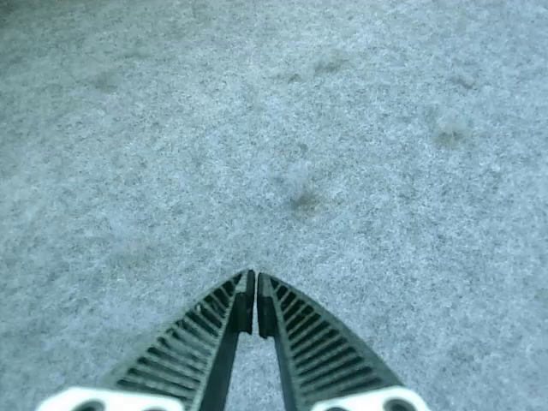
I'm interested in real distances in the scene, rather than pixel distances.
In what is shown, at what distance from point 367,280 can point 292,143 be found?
9.3 centimetres

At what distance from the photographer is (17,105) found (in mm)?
250

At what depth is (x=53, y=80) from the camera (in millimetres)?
262

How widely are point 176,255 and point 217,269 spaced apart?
0.022 m

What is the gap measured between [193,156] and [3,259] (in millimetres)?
108

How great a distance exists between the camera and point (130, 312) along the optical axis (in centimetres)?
17.8

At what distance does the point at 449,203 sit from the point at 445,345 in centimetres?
7.5

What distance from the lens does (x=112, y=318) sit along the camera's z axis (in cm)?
17.7

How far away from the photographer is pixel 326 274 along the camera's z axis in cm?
18.7

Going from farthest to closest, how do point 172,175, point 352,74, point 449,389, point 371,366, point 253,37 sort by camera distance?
point 253,37 > point 352,74 > point 172,175 > point 449,389 > point 371,366

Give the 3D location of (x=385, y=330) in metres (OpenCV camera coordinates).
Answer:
(0.046, 0.056, 0.174)

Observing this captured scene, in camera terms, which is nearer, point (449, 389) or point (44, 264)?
point (449, 389)

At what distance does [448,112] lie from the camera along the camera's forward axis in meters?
0.242

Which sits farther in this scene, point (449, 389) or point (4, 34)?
point (4, 34)

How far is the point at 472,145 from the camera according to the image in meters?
0.228

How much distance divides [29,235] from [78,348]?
0.229 feet

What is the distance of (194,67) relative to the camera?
26.8cm

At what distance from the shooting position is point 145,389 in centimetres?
7.8

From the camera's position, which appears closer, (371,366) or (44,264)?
(371,366)

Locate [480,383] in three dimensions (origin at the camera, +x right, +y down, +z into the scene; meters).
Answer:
(0.083, 0.074, 0.162)

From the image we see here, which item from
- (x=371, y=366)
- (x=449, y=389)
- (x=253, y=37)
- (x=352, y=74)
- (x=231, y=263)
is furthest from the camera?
(x=253, y=37)

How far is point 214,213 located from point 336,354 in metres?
0.129

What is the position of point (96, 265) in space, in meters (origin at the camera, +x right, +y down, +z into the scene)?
(-0.092, 0.029, 0.190)
